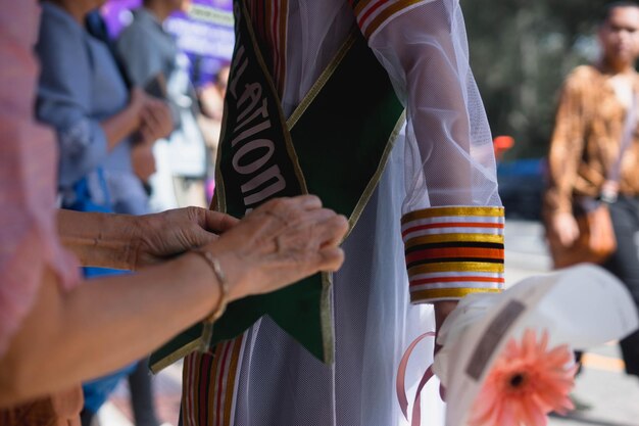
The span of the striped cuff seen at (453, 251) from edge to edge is 0.103 metres.
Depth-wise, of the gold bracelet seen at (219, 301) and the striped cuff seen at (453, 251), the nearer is the gold bracelet.
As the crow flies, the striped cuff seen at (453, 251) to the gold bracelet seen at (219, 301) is 0.310 metres.
